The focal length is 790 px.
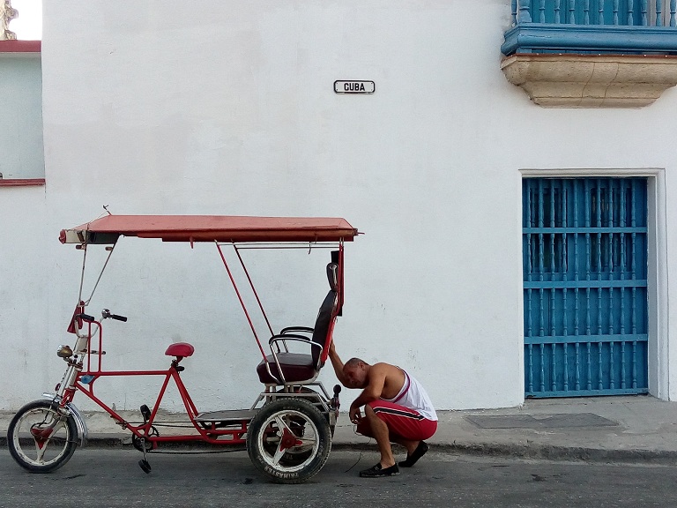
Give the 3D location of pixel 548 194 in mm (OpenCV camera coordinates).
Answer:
(2171, -614, 8180)

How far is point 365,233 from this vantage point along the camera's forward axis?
7723 mm

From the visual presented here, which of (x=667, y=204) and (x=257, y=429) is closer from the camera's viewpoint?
(x=257, y=429)

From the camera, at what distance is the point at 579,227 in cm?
813

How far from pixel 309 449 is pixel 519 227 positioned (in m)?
3.36

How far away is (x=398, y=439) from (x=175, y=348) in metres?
1.86

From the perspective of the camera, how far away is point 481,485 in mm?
5770

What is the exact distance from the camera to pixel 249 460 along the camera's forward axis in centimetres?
647

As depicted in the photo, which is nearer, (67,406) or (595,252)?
(67,406)

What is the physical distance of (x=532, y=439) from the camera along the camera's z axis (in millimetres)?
6836

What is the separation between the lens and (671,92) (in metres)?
8.05

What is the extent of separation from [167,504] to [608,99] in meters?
5.64

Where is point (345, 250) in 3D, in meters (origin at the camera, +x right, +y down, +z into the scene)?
(0.07, -0.04, 7.79)

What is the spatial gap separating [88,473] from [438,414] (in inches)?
132

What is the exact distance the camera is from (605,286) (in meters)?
8.16

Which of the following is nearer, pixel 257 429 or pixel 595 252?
pixel 257 429

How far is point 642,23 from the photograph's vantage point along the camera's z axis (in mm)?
7914

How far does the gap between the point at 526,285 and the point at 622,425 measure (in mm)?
1648

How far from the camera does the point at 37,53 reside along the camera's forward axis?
8.08 metres

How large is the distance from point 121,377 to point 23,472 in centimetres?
185

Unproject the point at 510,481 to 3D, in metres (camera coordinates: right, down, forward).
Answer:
(1.29, 1.69, 5.91)
